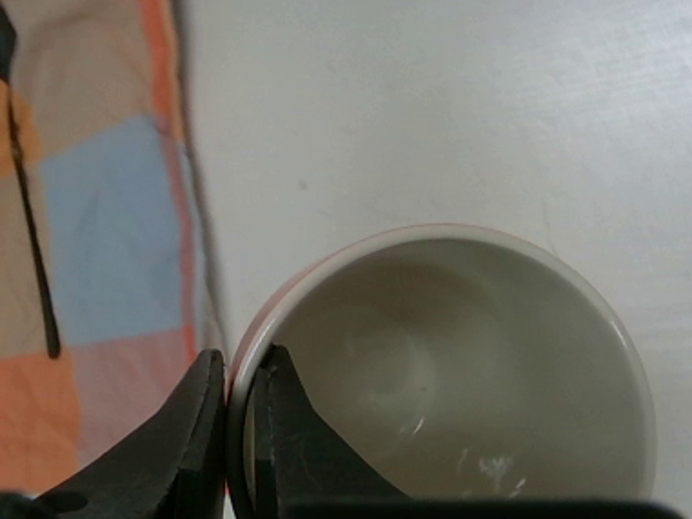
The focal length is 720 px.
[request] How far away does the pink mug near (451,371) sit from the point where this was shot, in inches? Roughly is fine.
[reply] The depth is 8 inches.
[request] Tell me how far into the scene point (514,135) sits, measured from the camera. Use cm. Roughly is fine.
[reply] Its depth is about 28 centimeters.
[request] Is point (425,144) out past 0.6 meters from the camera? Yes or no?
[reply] No
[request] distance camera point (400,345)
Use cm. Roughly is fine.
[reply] It's 20 centimeters away.
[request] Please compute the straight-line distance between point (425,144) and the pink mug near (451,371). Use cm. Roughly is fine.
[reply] I'd say 13 centimeters.
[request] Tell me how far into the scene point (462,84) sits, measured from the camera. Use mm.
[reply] The depth is 289 millimeters.
